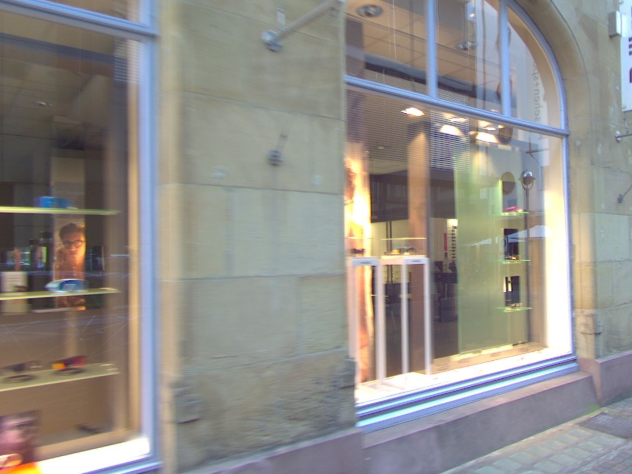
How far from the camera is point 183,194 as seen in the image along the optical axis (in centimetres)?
264

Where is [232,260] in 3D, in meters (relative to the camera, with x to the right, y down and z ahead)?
(-0.42, 0.12, 2.76)

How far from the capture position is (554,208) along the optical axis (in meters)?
5.15

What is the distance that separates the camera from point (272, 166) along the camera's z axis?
2886 mm

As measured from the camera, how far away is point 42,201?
9.23 ft

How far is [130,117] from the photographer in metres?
2.92

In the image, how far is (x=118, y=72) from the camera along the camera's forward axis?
289 centimetres

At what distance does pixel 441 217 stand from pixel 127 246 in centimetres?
1020

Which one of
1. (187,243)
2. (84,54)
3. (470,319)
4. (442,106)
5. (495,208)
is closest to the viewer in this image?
(187,243)

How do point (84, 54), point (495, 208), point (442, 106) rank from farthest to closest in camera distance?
point (495, 208), point (442, 106), point (84, 54)

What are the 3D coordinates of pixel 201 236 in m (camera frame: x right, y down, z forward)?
(-0.55, 0.00, 2.66)

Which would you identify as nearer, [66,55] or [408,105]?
[66,55]

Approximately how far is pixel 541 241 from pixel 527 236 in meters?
0.14

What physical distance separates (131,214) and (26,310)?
123 centimetres

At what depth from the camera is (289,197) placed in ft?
9.66

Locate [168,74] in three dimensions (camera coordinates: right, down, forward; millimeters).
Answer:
(-712, -766, 2676)

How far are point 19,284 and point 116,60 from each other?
171 cm

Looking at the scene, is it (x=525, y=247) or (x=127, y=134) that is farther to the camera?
(x=525, y=247)

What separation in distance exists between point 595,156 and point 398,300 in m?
6.03

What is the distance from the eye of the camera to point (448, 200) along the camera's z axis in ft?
40.3

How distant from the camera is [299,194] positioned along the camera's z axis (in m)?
3.00

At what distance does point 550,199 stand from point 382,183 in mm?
8223

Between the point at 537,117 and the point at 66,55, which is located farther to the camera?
the point at 537,117
